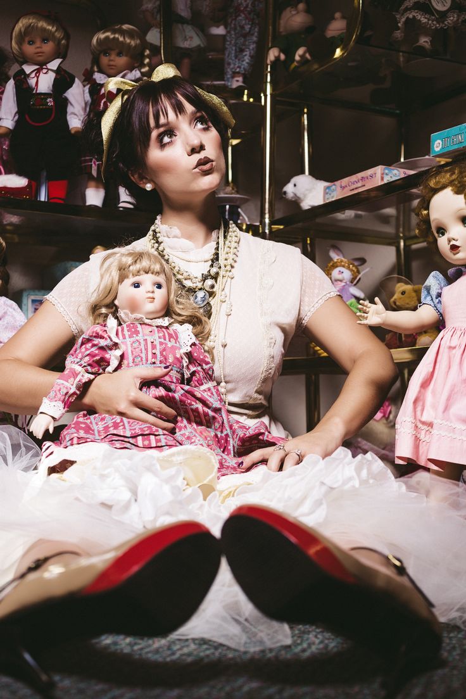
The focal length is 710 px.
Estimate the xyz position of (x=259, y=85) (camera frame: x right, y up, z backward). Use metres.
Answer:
(0.09, 0.89, -2.40)

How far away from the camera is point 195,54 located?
7.11 feet

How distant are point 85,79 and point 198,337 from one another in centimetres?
101

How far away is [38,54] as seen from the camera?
6.33 feet

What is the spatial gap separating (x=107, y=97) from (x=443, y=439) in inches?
49.0

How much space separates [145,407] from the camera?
121cm

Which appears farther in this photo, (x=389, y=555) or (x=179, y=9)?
(x=179, y=9)

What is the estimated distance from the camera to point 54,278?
6.84 ft

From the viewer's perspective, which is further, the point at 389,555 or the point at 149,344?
the point at 149,344

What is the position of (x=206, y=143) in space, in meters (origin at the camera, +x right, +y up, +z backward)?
(-0.06, 0.43, -1.48)

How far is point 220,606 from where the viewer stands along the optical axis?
853mm

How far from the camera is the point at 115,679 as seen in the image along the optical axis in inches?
28.4

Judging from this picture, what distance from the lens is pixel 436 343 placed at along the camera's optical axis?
1374 mm

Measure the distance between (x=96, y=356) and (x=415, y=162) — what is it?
0.90 meters

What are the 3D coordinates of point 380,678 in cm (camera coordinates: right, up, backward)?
(15, -34, -73)

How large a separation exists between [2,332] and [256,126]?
107cm

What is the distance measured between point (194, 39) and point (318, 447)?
1426 mm

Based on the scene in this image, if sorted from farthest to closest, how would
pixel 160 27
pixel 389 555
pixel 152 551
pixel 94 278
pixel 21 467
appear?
pixel 160 27 > pixel 94 278 > pixel 21 467 > pixel 389 555 > pixel 152 551

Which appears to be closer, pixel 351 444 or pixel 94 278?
pixel 94 278

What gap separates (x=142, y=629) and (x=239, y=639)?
15cm

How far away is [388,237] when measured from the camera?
2.15 meters

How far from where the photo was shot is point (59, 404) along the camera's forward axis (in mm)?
1199

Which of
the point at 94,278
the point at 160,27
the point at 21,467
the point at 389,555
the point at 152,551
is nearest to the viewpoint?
the point at 152,551
